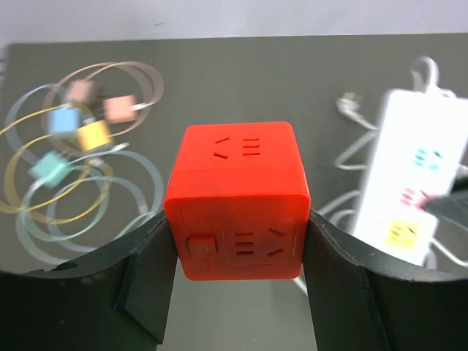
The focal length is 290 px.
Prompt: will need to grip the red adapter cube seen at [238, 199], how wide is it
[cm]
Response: 5.7 cm.

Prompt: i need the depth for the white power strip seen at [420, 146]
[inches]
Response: 12.1 in.

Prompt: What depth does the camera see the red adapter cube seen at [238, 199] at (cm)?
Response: 11.1 cm.

